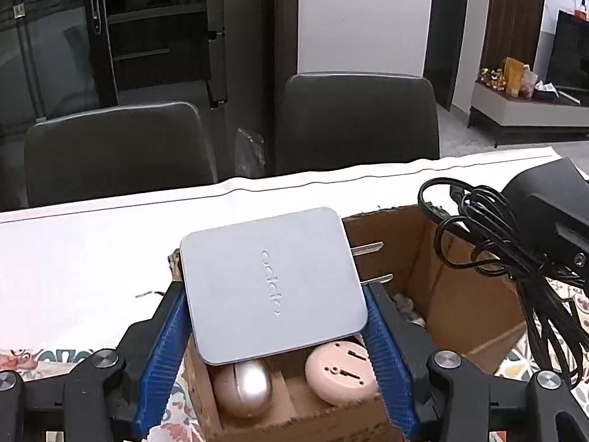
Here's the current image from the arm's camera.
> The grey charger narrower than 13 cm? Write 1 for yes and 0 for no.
1
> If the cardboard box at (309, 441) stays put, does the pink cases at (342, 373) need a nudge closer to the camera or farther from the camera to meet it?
closer
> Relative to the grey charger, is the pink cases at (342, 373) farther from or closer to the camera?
farther
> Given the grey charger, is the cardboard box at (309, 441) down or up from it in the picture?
down
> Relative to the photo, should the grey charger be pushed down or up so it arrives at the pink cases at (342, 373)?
down
